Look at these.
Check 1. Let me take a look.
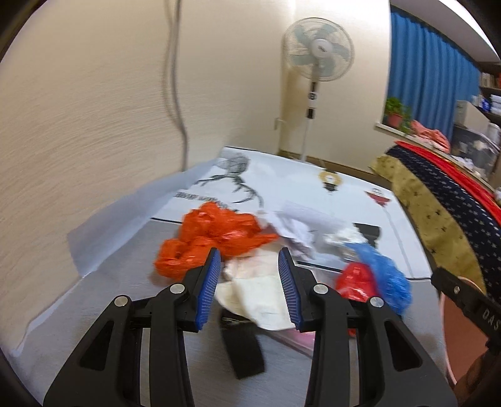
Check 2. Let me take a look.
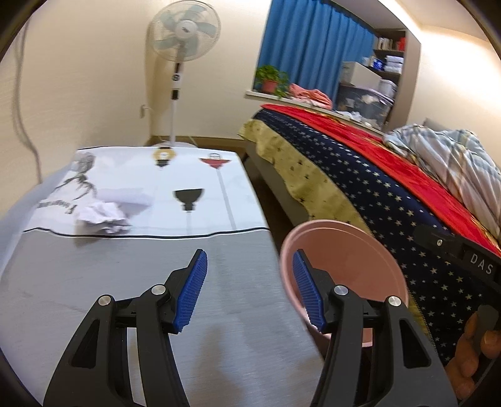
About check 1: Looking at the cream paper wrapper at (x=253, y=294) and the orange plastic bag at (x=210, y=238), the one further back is the orange plastic bag.
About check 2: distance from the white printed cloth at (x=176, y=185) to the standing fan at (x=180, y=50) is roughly 106.5 cm
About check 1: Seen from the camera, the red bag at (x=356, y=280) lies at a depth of 16.2 cm.
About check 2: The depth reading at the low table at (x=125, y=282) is 17.9 cm.
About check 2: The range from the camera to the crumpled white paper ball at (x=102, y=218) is 21.5 cm.
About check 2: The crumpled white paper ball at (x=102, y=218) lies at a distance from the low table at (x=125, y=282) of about 10.3 cm.
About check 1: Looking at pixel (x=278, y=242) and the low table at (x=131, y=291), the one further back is pixel (x=278, y=242).
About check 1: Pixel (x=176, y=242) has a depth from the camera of 19.1 cm.
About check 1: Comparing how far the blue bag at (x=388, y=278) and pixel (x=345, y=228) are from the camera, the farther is pixel (x=345, y=228).
